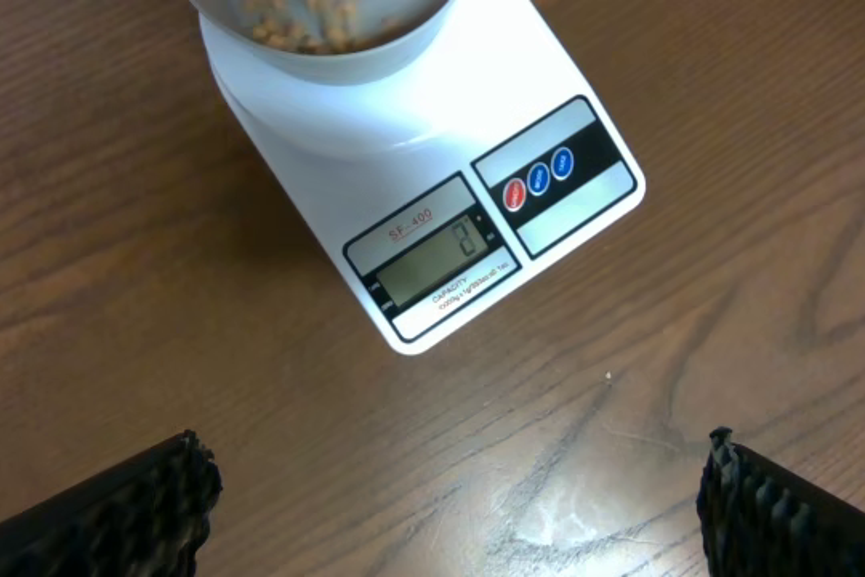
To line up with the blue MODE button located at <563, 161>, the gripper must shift right.
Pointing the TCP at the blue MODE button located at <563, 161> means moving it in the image up.
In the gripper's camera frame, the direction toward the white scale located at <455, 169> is up.
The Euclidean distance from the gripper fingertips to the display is 163 mm.
